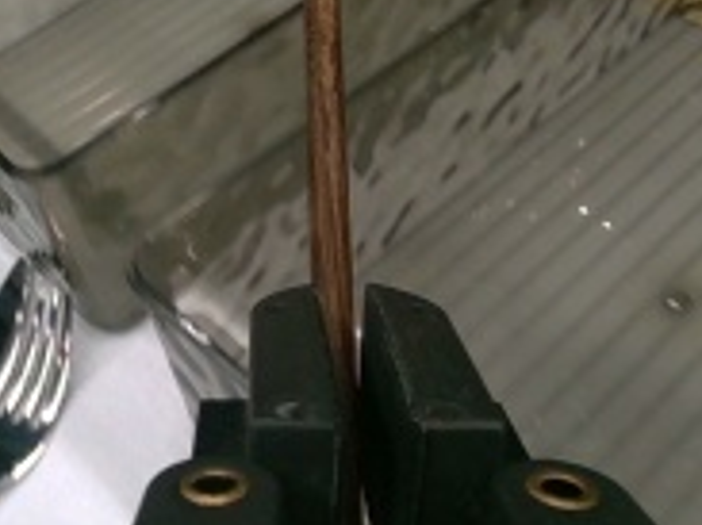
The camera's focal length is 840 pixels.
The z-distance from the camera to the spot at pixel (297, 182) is 211 mm.
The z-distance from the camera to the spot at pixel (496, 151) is 292 mm.
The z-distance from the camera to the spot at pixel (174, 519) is 63 mm.
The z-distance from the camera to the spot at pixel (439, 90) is 236 mm.
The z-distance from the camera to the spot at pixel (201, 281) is 198 mm.
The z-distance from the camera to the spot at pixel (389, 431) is 82 mm.
